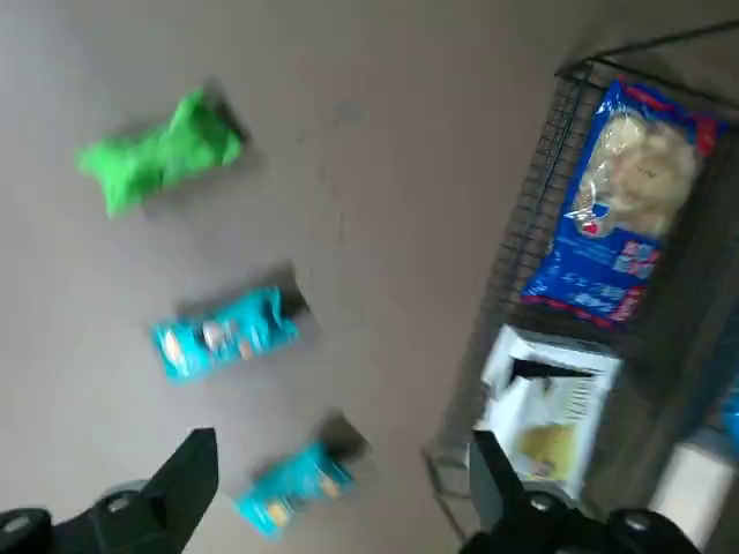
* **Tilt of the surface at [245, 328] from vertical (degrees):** 84
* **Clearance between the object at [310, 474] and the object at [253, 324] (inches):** 4
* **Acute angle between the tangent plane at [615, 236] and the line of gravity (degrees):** 84
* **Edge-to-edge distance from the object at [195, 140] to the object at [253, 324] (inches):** 4
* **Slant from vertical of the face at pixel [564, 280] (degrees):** 73
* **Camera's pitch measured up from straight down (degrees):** 14
